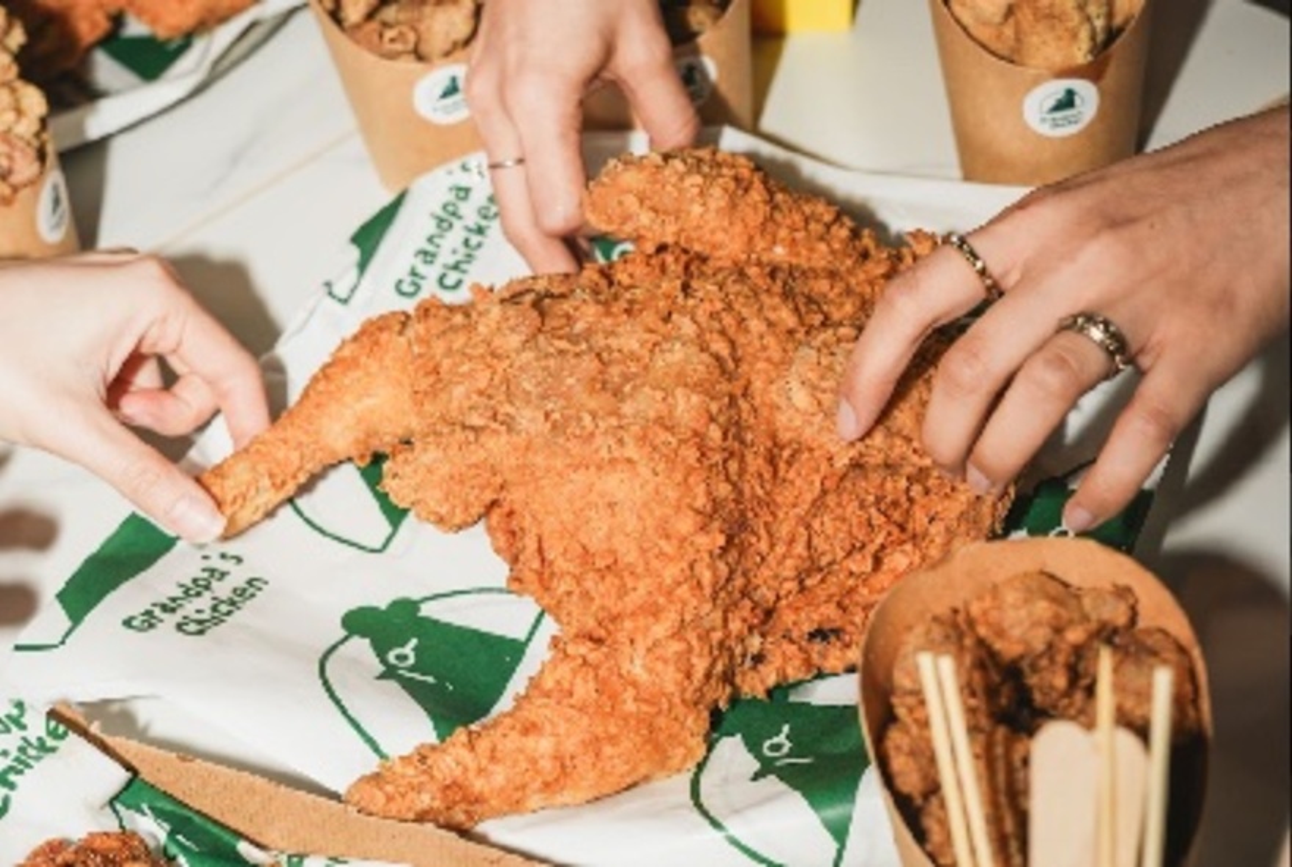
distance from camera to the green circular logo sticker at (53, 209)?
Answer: Roughly 96.7 cm
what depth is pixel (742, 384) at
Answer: Roughly 78.5 cm
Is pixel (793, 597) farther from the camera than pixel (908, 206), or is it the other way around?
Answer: Pixel (908, 206)
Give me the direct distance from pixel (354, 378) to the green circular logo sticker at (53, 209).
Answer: Roughly 19.6 cm
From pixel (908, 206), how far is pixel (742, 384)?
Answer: Roughly 18.1 cm
